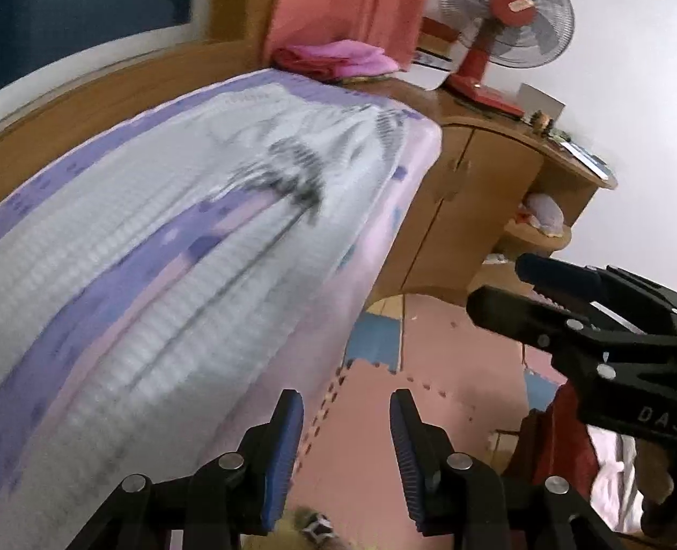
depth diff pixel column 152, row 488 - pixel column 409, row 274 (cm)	-115.7
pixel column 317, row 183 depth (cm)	29.8
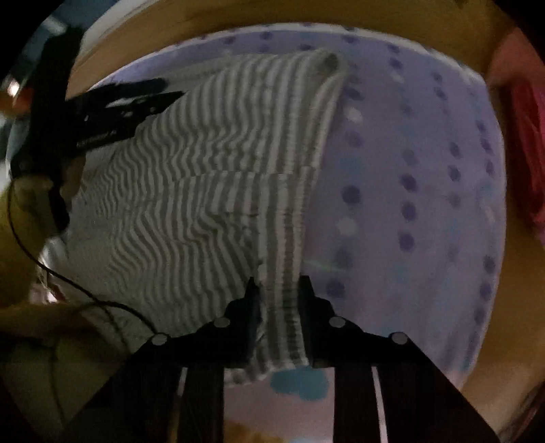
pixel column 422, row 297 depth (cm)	10.3
